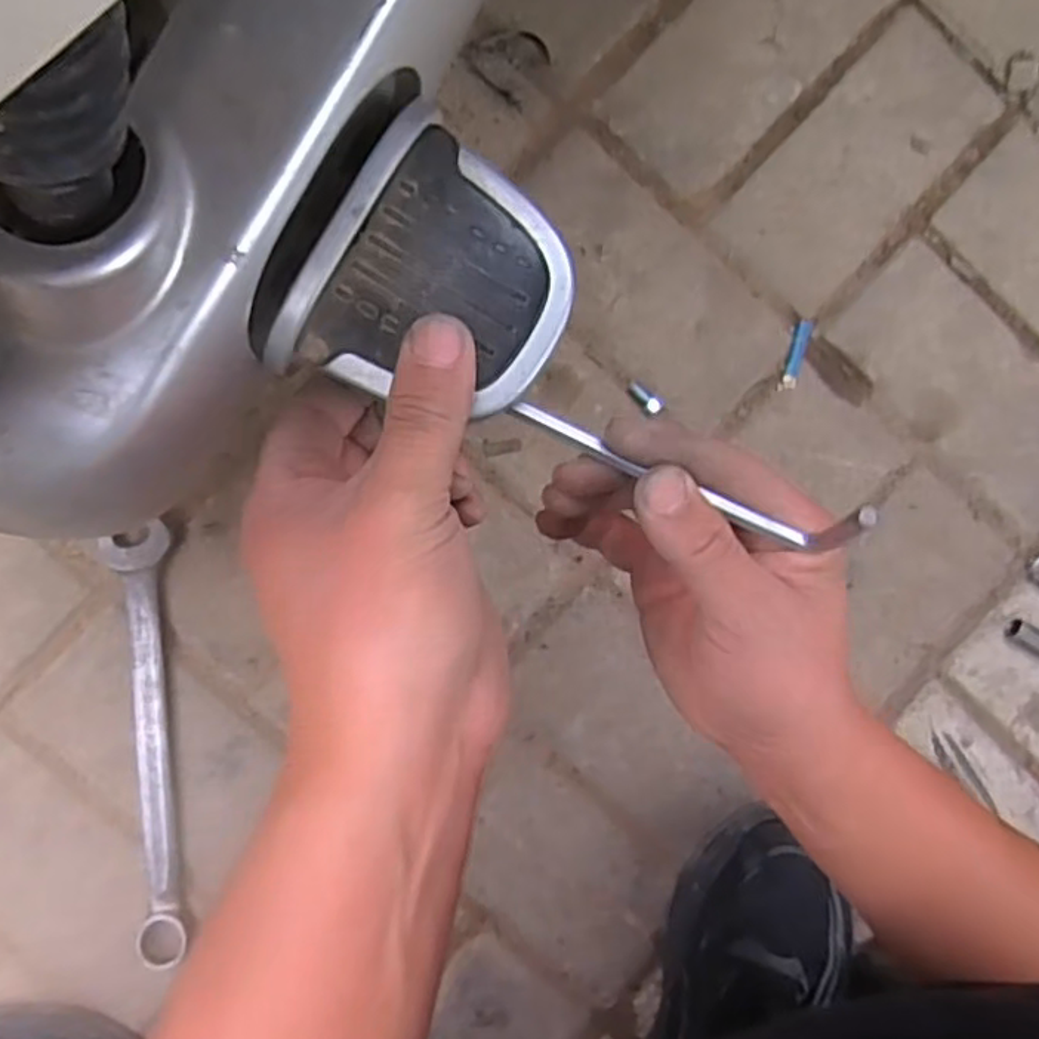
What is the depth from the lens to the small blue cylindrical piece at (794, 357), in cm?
52.6
